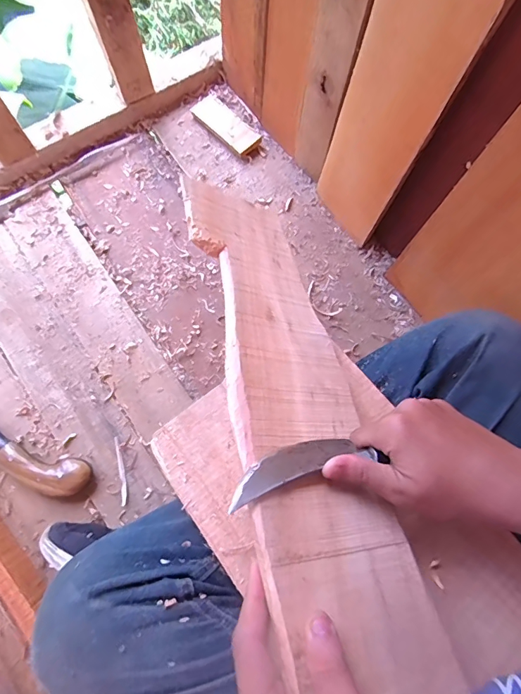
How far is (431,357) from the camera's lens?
40.6cm

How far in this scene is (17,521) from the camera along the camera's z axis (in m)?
0.528

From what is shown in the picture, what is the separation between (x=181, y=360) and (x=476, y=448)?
404 millimetres

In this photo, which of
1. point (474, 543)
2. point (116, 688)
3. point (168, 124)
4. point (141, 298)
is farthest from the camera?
point (168, 124)

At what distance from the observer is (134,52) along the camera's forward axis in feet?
1.931

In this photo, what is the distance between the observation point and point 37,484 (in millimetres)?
523

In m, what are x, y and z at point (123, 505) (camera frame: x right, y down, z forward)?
(-0.175, 0.202, 0.541)

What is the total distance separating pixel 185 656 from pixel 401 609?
0.161m

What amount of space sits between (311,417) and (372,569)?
0.362 ft

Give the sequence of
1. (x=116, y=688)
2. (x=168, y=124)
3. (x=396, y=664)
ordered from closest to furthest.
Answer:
(x=396, y=664), (x=116, y=688), (x=168, y=124)

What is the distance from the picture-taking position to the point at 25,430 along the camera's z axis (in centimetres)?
56.1

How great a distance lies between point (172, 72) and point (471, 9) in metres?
0.489

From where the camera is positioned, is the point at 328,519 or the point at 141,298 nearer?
the point at 328,519

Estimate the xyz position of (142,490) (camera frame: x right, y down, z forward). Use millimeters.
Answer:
(-153, 187, 551)

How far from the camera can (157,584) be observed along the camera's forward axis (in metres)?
0.326

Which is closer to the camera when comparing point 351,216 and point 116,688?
point 116,688

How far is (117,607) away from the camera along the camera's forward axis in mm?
312

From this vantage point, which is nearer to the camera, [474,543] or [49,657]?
[49,657]

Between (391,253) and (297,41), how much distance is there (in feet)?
0.987

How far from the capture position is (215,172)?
665 millimetres

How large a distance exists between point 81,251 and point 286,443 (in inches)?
18.89

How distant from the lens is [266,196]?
658 millimetres

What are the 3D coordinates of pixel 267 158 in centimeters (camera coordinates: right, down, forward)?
(1.1, -30.1, 67.6)
